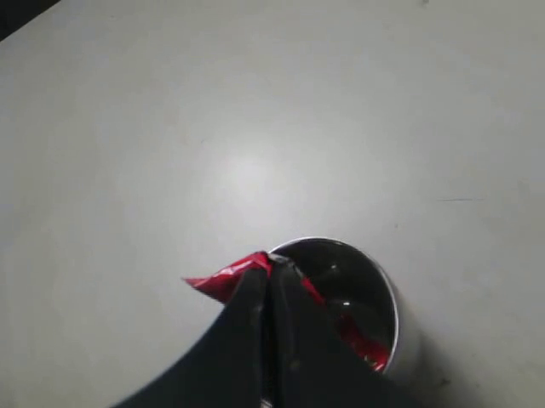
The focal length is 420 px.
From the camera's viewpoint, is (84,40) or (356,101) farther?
(84,40)

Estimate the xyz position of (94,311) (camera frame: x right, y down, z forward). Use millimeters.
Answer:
(-124, 88, 297)

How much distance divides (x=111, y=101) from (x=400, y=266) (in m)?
0.328

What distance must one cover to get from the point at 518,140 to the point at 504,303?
99 mm

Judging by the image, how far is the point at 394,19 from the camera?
0.340 meters

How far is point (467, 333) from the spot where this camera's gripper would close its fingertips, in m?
0.137

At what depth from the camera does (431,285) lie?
0.226m

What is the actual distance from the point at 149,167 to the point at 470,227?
0.811 feet

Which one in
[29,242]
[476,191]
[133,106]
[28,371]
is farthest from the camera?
[133,106]

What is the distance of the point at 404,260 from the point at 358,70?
15.8 centimetres

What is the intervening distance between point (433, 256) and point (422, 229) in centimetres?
1.7

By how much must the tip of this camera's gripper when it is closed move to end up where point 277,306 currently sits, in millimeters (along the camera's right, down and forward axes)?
(2, -5, -27)

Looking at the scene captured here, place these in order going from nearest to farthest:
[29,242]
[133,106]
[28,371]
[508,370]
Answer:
[508,370] → [28,371] → [29,242] → [133,106]

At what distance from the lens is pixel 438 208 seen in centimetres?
24.6

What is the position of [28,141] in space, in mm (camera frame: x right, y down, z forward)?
(-254, -47, 444)

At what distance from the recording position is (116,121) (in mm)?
406

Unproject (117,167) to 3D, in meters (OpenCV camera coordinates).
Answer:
(-0.134, -0.017, 0.369)

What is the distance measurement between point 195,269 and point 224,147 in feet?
0.335

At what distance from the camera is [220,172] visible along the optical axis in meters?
0.322

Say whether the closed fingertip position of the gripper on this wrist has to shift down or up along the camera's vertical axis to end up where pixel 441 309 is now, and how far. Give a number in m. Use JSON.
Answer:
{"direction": "down", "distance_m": 0.032}

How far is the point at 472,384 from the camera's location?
197 millimetres

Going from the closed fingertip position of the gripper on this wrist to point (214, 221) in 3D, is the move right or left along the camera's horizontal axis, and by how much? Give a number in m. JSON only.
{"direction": "left", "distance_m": 0.040}

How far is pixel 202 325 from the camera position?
261mm

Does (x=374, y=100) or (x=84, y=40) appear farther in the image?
(x=84, y=40)

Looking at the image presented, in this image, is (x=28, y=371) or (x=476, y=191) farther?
(x=28, y=371)

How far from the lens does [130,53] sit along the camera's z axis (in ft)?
1.516

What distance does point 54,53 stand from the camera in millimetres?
527
